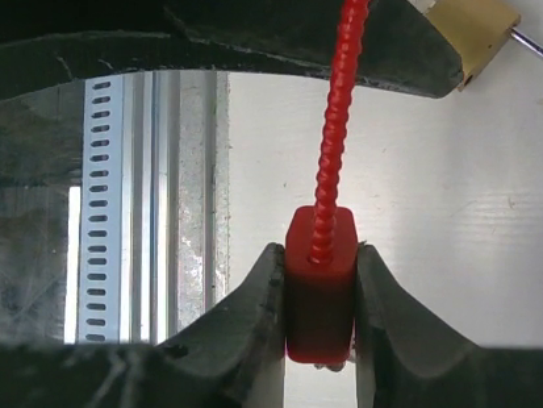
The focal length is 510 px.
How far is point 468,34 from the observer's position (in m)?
0.25

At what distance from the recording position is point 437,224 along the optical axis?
0.27m

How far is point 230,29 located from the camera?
0.12 meters

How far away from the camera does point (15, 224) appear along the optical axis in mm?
429

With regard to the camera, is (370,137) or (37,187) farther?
(37,187)

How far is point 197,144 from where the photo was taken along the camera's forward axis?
13.84 inches

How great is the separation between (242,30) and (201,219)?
0.781ft

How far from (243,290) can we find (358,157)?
20.0 cm

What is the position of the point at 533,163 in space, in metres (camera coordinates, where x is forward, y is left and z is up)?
(0.249, -0.134, 0.021)

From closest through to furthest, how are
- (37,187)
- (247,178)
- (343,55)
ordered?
(343,55), (247,178), (37,187)

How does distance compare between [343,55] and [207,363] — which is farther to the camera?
[343,55]

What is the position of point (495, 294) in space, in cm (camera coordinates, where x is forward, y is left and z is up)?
(25.5, -11.6, -4.7)

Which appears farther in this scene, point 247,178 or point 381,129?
point 247,178

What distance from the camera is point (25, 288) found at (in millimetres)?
418

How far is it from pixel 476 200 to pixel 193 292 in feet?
0.62

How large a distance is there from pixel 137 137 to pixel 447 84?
0.28m

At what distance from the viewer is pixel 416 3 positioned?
0.912 ft

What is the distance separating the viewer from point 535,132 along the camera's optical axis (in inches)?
9.81

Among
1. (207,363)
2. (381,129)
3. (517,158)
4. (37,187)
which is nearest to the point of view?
(207,363)

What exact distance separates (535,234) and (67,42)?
228 mm

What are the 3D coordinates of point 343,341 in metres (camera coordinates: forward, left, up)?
(0.128, -0.018, -0.035)

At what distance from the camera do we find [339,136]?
0.371ft

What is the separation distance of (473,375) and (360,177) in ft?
0.84
